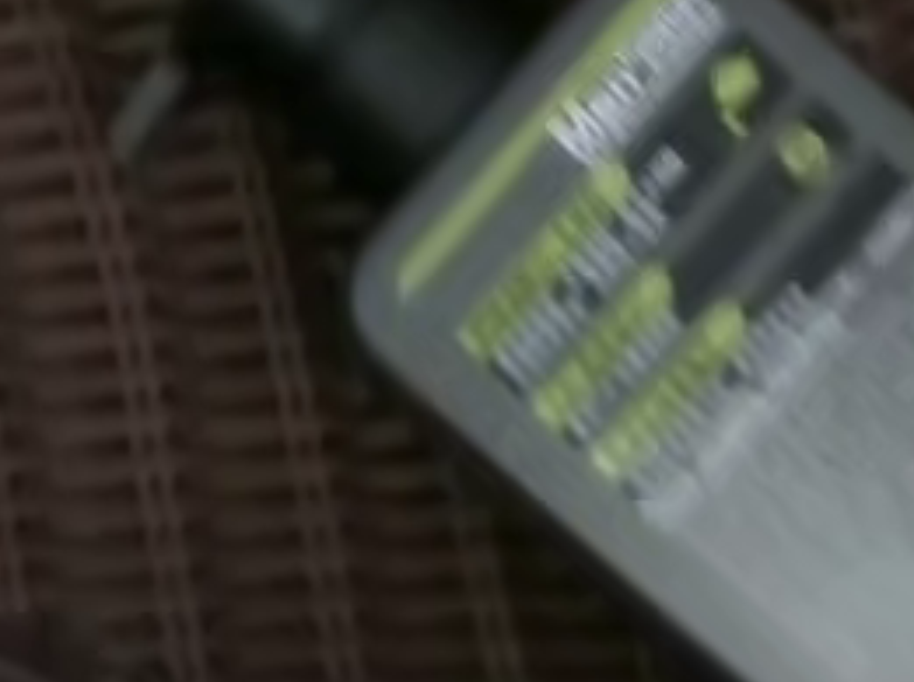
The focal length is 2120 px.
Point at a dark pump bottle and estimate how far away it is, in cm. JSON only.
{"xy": [681, 271], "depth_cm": 23.2}
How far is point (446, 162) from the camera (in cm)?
23.2
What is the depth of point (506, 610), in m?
0.273
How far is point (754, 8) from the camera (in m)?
0.235
